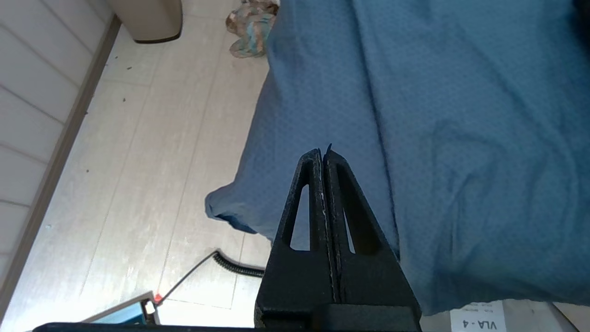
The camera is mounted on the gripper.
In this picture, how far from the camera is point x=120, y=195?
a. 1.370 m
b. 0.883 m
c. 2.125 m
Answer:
b.
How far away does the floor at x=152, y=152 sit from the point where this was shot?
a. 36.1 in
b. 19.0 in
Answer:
a.
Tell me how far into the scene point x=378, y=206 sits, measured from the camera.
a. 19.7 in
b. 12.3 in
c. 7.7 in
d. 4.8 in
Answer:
b.
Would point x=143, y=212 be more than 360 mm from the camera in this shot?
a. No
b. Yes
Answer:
b.
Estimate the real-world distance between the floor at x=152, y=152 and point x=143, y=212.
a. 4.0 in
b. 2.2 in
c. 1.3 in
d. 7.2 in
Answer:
d.
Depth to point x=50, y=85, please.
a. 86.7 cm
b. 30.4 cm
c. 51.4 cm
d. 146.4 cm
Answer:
a.
